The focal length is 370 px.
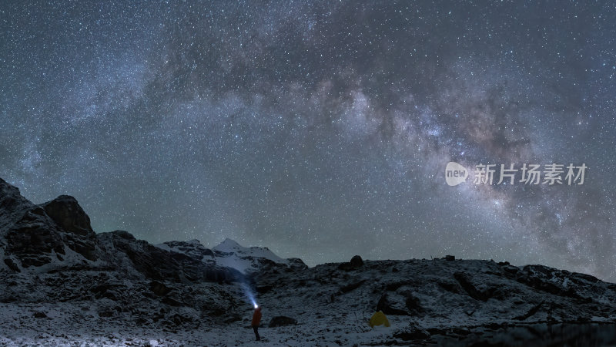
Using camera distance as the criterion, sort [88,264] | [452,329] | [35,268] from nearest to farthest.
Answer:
[452,329] < [35,268] < [88,264]

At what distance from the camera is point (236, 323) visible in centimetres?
3145

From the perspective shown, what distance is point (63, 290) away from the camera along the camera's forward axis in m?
31.2

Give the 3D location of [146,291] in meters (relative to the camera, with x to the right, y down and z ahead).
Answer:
(-14.83, 10.79, 34.00)

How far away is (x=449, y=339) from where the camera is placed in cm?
1922

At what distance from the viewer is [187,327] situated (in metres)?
26.8

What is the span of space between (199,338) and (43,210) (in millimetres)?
40886

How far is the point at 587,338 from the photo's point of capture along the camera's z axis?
18406 millimetres

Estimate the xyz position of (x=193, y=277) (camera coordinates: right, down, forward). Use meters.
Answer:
(-23.14, 20.96, 74.88)

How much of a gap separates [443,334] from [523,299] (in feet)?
51.0

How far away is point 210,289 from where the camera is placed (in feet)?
148

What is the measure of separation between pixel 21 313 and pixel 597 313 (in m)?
44.1

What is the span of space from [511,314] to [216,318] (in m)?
24.7

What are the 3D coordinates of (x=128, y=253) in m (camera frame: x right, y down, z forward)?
(-29.61, 13.18, 61.19)

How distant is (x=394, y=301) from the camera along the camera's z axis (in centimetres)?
3130

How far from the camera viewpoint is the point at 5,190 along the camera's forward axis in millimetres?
51281

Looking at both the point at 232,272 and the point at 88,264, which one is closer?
the point at 88,264

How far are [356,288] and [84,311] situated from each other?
25.8 meters

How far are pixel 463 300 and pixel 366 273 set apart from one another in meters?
14.5

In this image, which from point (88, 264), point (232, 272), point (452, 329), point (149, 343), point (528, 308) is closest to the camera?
point (149, 343)

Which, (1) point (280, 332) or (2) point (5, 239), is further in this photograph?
(2) point (5, 239)

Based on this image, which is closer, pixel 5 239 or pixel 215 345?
pixel 215 345

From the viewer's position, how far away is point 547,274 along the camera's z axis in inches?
1738
